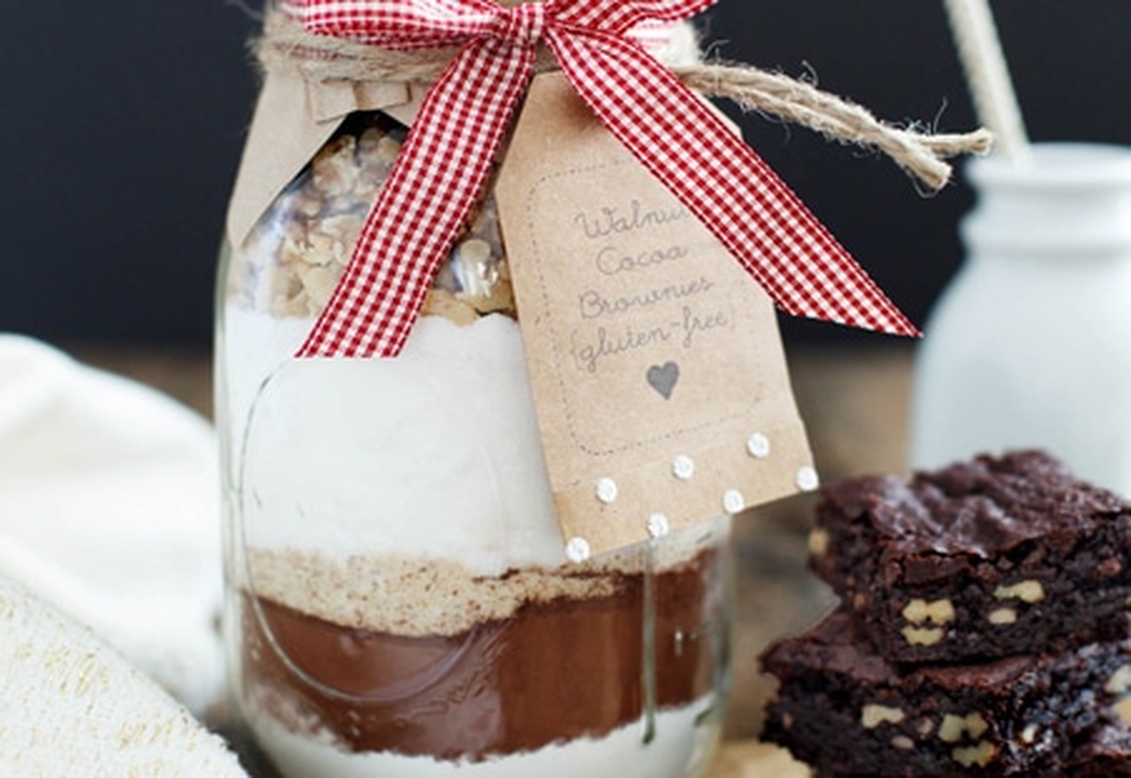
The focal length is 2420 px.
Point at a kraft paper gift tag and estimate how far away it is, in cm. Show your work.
Position in the image: (636, 338)
Edge pixels: (536, 78), (706, 519)
Size in the image = sqrt((706 - 536)^2 + (519 - 78)^2) = 473 px
Real size ≈ 7.9 cm
Distance = focal length * real size / size in the image = 2420 * 7.9 / 473 = 40.4 cm
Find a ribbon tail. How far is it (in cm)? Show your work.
Position in the image: (724, 183)
Edge pixels: (554, 33), (917, 333)
Size in the image = sqrt((917 - 554)^2 + (333 - 33)^2) = 471 px
Real size ≈ 7.9 cm
Distance = focal length * real size / size in the image = 2420 * 7.9 / 471 = 40.6 cm
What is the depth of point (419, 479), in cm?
40.4
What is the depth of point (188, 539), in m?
0.545
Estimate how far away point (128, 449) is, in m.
0.559
